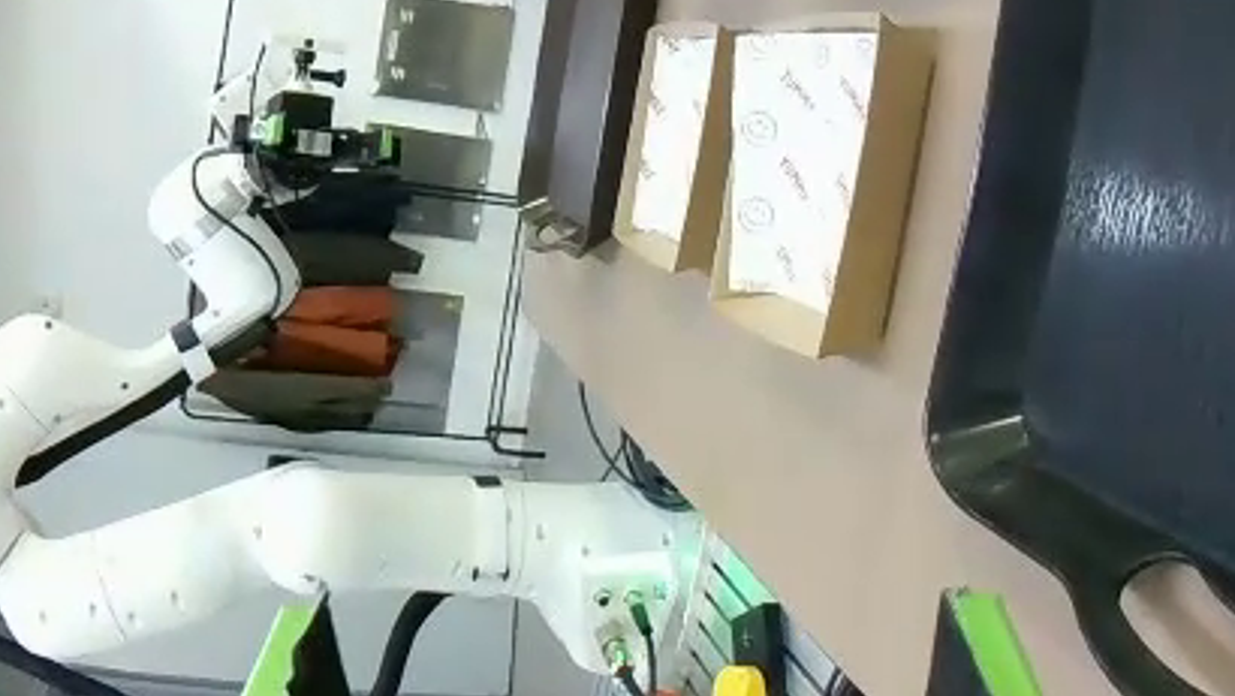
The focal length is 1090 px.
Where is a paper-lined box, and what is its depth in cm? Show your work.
Pixel: (679, 67)
Edges: (661, 266), (697, 24)
Size in the image = √((697 - 661)² + (266 - 24)²) = 245 px
True size ≈ 14.8 cm
Depth = focal length × true size / size in the image = 1090 × 14.8 / 245 = 65.8 cm
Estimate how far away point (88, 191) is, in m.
4.09
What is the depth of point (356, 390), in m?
4.33
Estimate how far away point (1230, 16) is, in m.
0.27
